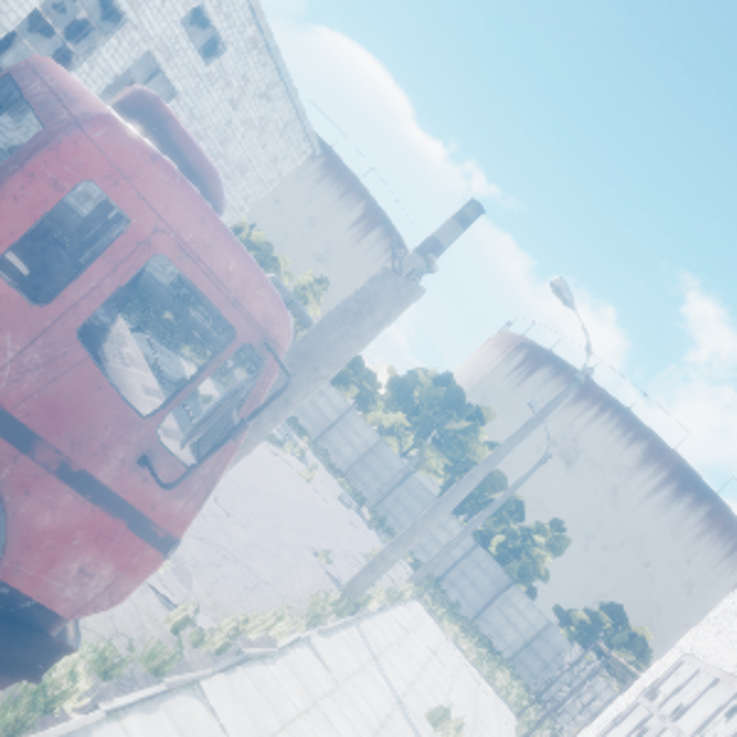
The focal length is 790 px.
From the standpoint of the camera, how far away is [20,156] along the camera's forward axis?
11.5 ft

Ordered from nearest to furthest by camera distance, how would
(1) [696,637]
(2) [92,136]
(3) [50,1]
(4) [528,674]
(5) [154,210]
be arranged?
(2) [92,136] < (5) [154,210] < (1) [696,637] < (3) [50,1] < (4) [528,674]

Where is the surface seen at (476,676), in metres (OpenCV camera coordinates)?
(4.07, 12.28, 33.95)

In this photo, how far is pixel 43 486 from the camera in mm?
4179

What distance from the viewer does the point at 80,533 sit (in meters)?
4.43

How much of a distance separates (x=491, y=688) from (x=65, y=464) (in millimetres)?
33978

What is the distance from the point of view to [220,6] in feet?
89.4

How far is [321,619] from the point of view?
16.6 m

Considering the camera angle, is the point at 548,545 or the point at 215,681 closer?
the point at 215,681

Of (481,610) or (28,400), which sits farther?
(481,610)

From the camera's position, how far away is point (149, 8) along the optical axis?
24.9 metres

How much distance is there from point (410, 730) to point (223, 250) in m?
15.4

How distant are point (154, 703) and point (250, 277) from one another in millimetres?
5910

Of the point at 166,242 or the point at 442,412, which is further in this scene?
the point at 442,412

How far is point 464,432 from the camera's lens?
5276cm

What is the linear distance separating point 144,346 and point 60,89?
70.6 ft

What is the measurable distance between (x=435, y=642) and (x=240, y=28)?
2433cm

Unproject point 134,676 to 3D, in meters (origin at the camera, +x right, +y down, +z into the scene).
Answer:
(-2.52, 3.22, 8.37)

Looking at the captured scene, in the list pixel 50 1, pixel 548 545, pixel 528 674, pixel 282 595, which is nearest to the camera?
pixel 282 595

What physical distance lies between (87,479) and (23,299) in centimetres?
115

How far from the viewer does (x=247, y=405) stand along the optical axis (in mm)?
4583

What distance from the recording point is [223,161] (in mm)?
34390

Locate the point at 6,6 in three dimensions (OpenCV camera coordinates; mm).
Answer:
(-10615, -10609, 21059)
